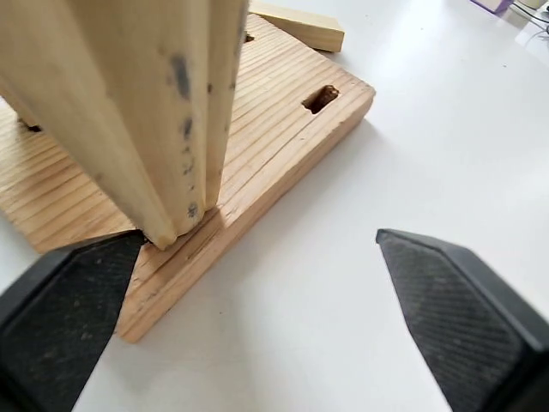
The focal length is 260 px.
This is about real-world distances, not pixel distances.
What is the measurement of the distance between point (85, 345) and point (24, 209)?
8.4 centimetres

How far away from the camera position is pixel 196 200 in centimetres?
9.8

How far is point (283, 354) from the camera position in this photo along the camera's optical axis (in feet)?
0.398

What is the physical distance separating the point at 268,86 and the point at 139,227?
0.136 meters

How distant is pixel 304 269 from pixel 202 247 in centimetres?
5.9

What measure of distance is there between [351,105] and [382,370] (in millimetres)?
164

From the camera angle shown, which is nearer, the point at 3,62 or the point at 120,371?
the point at 3,62

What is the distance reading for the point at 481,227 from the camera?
0.184 metres

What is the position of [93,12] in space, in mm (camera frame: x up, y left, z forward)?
(31, 26, 38)

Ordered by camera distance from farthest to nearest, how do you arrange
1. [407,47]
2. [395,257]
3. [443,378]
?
[407,47] → [395,257] → [443,378]

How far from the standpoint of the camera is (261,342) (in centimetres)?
12.2

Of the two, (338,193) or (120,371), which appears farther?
(338,193)

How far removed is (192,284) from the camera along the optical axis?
0.414 ft

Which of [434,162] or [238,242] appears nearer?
[238,242]

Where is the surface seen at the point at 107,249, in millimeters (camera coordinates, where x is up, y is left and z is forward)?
(-8, 47, 75)

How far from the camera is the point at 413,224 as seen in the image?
17.5 cm

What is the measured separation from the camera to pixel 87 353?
6.5cm

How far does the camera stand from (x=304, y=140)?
0.517 feet

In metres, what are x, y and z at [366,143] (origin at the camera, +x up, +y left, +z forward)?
(0.061, -0.077, 0.207)

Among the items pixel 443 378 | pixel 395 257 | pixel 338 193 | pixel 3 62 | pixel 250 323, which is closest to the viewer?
pixel 3 62

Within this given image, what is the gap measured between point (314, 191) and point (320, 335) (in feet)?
0.289

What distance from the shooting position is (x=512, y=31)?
1.387 feet

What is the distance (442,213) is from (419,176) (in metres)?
0.033
